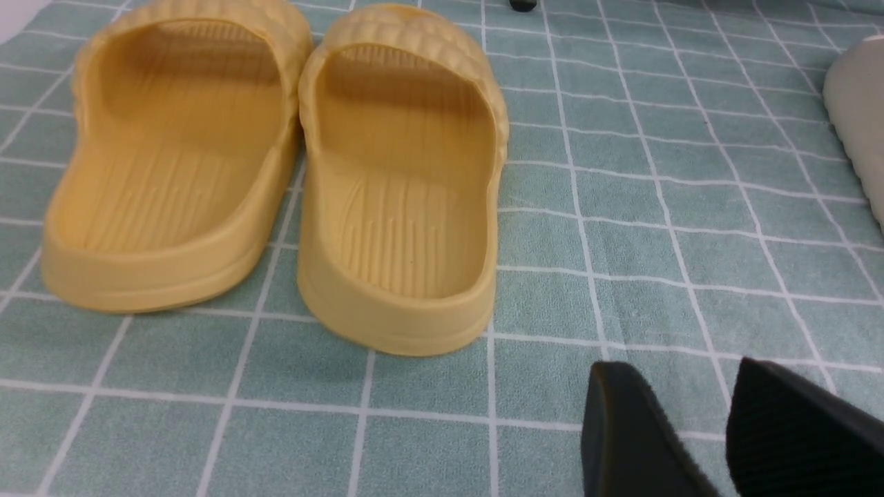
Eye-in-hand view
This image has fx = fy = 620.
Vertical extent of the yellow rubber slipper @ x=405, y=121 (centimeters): 7
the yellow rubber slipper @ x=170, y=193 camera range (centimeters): 27
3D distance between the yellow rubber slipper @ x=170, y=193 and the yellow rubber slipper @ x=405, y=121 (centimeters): 12
